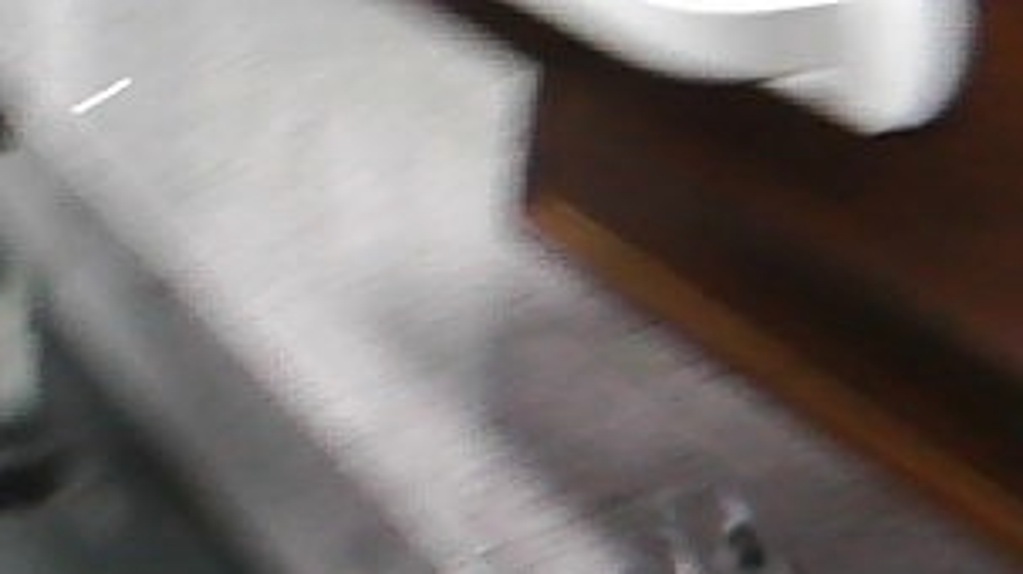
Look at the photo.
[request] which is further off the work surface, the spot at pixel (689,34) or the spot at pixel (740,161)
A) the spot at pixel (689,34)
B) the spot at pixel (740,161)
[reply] A
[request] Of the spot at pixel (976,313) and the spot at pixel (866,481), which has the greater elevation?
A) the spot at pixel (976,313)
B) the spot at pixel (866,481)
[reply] A
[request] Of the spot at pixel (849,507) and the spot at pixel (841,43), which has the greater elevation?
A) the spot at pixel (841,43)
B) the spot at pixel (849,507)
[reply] A
